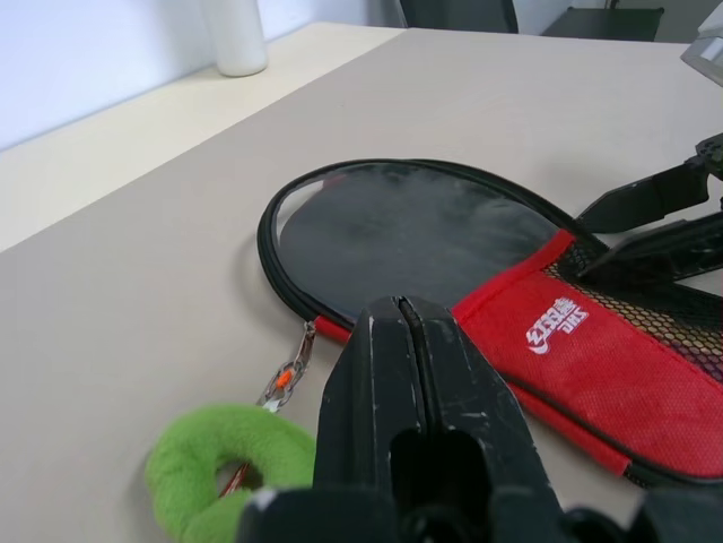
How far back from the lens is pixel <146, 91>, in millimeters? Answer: 629 mm
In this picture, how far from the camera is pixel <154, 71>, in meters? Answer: 0.631 m
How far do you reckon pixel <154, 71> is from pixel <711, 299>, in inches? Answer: 27.4 in
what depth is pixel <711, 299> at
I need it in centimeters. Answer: 22.0 cm
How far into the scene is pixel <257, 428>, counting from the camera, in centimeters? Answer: 17.8 cm
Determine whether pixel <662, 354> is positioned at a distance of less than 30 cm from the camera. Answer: Yes
